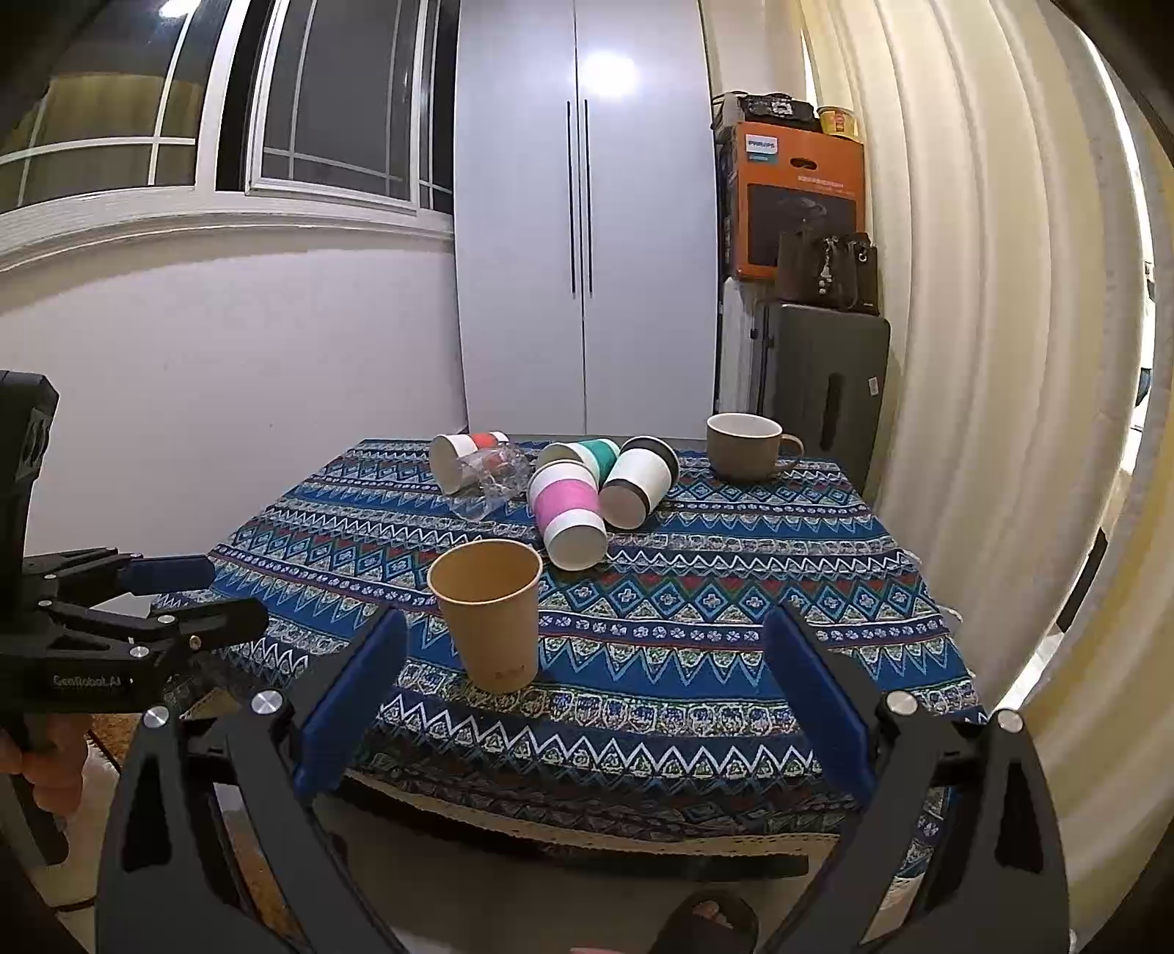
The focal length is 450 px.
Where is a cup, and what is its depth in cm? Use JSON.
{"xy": [483, 584], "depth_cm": 29.3}
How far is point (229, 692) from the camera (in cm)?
30.0
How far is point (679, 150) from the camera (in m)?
1.26
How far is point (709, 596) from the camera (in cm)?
36.3
